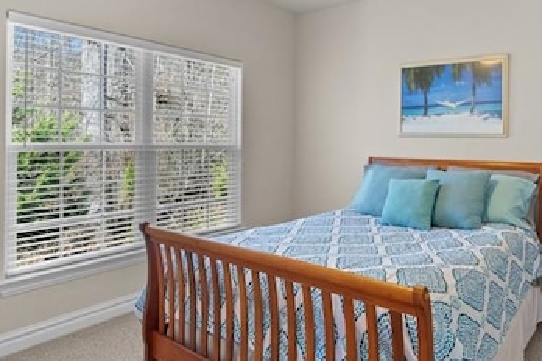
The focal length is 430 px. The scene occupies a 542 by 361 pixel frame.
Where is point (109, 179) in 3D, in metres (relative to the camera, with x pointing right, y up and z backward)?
(-1.10, 0.03, -3.30)

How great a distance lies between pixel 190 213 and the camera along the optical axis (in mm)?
3804

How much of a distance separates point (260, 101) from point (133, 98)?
127 cm

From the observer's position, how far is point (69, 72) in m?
3.01

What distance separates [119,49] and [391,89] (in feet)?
7.33

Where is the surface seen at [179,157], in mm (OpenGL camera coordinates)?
(-712, 207, -3687)

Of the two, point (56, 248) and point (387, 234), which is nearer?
point (387, 234)

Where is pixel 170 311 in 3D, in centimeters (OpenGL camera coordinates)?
(-46, -63, -231)

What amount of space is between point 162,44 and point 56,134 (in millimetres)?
1003

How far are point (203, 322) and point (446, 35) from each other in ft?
9.30

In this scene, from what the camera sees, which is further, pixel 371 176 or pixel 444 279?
pixel 371 176

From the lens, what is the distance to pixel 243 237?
97.2 inches

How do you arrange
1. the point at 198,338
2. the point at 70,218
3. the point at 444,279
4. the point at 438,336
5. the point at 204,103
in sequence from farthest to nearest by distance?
the point at 204,103 > the point at 70,218 > the point at 198,338 > the point at 444,279 > the point at 438,336

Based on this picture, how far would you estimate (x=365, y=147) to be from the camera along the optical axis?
13.0 ft

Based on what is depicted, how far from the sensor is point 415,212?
268 centimetres

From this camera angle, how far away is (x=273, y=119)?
4.36 metres

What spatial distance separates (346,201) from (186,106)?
173 centimetres

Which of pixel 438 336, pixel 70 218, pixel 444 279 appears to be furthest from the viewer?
pixel 70 218

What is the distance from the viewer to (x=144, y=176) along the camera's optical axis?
3473 mm

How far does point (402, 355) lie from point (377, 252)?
0.81 meters

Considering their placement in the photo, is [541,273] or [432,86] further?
[432,86]

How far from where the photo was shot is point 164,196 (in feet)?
11.9

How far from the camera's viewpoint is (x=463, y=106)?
3259 mm
